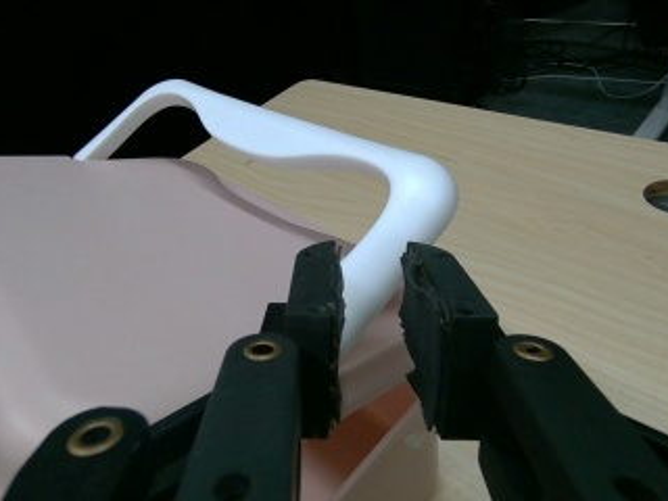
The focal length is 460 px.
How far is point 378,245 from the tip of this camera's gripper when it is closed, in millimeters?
11

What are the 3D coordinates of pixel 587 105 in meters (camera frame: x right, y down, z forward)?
(0.936, -0.536, 1.670)

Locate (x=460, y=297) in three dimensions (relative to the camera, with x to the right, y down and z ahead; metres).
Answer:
(0.022, 0.008, 0.079)

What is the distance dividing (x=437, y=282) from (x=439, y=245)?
13.27 inches

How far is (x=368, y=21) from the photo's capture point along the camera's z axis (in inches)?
64.84

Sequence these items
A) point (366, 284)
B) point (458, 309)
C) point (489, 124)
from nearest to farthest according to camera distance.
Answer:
point (458, 309)
point (366, 284)
point (489, 124)

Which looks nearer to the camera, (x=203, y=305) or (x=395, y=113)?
(x=203, y=305)

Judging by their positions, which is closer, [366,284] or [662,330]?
[366,284]

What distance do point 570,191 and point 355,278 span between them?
398mm

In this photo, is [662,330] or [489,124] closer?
[662,330]

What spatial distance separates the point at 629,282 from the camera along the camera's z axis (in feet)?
1.134

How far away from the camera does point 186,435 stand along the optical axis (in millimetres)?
66

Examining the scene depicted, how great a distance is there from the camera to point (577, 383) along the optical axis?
2.49 inches

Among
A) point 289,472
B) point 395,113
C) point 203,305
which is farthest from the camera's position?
point 395,113

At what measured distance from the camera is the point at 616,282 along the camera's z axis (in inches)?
13.69

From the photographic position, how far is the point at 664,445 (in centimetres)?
6.2

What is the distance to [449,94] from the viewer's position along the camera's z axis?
1678mm

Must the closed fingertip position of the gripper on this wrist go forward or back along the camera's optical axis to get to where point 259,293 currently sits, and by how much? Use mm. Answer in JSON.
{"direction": "forward", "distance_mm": 39}

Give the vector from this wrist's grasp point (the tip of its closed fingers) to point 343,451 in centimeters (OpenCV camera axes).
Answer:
(-0.2, 12.2, 17.5)

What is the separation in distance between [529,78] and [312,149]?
202.7cm

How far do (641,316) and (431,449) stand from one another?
0.206 meters

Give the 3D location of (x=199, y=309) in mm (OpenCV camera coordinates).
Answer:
(-40, 18, 134)

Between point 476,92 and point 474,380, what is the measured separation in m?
1.945

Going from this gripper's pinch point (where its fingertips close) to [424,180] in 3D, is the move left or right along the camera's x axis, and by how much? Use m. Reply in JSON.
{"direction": "right", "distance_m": 0.020}

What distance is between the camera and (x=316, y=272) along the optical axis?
0.289 ft

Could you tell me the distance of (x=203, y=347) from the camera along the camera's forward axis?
11.4cm

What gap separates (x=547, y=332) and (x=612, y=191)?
7.13 inches
